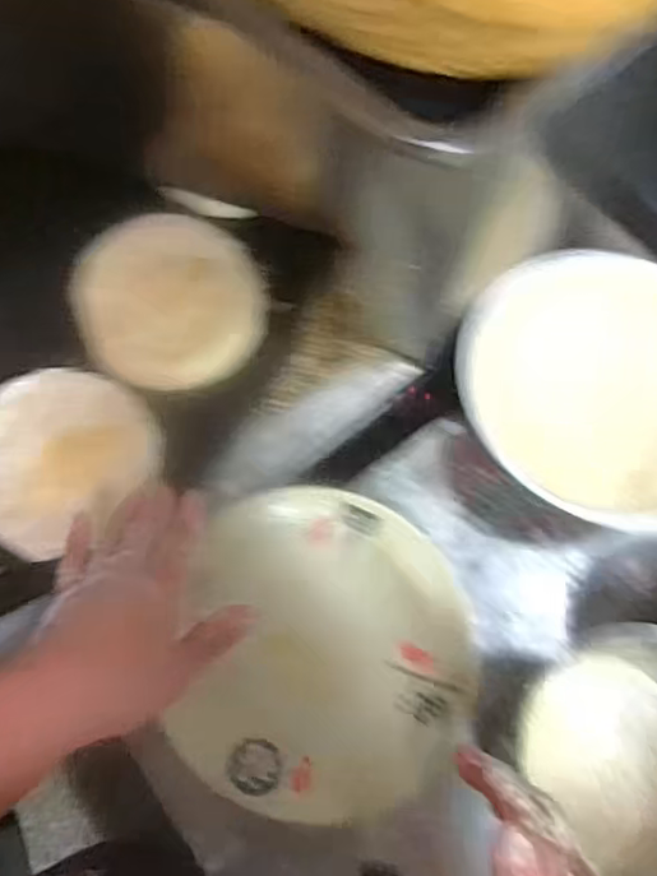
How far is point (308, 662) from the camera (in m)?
0.603
